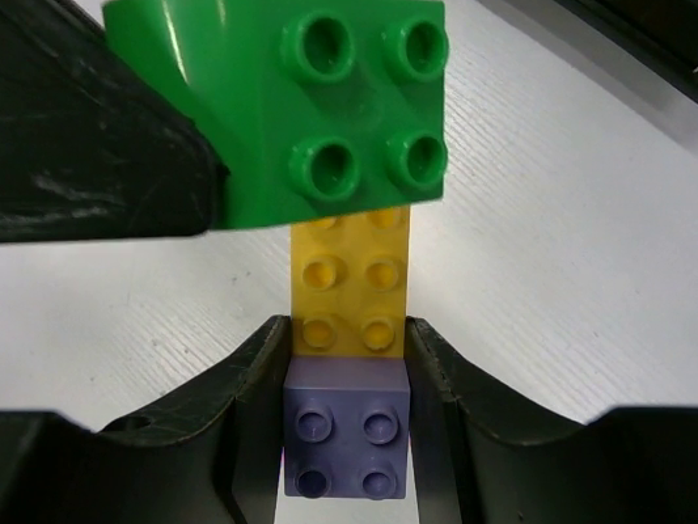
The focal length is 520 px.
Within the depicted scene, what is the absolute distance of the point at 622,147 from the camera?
227 millimetres

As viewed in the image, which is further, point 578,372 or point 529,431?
point 578,372

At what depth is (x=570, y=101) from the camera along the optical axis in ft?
0.760

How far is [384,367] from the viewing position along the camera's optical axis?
0.135 metres

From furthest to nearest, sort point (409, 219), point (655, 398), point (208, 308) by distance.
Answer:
point (208, 308) > point (655, 398) > point (409, 219)

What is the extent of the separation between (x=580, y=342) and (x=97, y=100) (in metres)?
0.219

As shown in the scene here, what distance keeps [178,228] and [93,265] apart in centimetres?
22.4

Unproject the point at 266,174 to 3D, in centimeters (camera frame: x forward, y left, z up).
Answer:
(7.0, 1.1, 1.2)

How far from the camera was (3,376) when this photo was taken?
0.271 meters

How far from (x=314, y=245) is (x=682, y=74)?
165mm

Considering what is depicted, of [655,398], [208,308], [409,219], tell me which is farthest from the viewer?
[208,308]

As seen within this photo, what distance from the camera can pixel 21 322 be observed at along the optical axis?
0.887 feet

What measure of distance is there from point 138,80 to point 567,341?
213mm

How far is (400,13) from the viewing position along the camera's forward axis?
0.244 feet

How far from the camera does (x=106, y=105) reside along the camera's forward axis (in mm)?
63

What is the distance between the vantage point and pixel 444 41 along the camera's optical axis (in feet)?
0.253

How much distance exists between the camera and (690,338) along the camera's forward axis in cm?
22.0

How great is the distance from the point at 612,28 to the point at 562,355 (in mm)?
137

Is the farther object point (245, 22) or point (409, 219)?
point (409, 219)

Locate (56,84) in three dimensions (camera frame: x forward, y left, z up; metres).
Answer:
(0.061, 0.035, 0.021)

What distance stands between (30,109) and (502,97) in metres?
0.214

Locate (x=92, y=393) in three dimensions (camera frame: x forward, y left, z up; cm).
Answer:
(26.2, 13.2, -6.7)

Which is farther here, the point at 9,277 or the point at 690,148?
the point at 9,277
